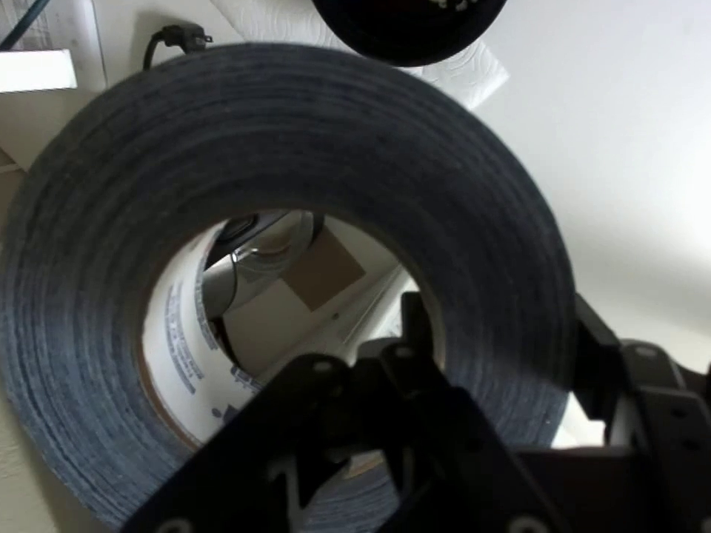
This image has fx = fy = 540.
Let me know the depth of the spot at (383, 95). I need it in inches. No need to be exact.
5

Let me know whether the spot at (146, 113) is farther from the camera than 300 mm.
no

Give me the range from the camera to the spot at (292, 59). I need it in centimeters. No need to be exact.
12

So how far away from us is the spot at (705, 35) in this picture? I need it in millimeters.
401

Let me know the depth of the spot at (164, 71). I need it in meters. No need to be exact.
0.12

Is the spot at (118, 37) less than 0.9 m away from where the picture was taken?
yes

